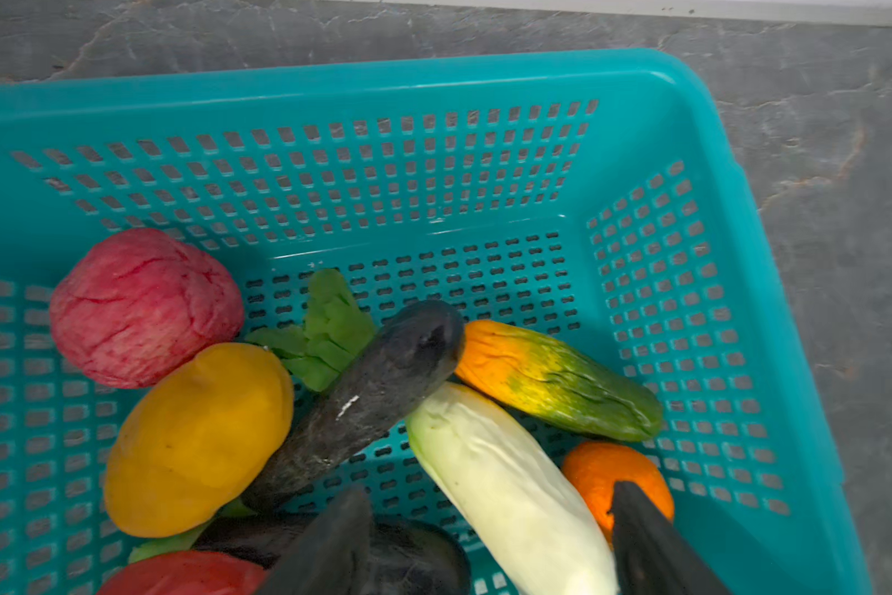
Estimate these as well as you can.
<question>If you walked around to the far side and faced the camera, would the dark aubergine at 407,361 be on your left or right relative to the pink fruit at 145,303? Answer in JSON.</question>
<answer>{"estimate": "left"}</answer>
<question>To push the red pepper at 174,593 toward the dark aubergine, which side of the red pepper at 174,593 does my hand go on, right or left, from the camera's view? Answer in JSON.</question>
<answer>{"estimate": "left"}</answer>
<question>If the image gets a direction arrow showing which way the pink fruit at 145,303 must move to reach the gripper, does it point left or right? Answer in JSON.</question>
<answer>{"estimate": "right"}</answer>
